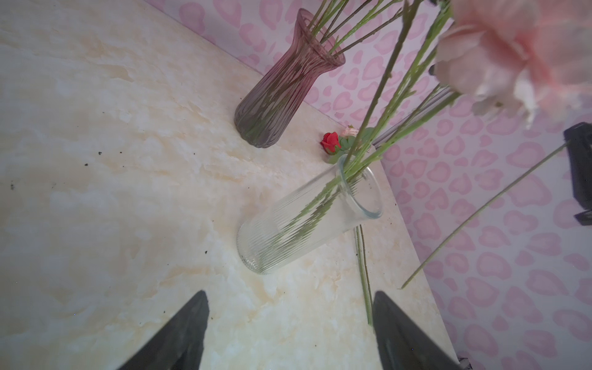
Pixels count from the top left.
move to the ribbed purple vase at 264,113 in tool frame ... 3.9 centimeters left; 2.7 centimeters up; 33.1 centimeters forward
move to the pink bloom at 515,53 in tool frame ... 10.1 centimeters right; 9.5 centimeters up; 4.3 centimeters forward
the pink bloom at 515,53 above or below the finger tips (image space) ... above
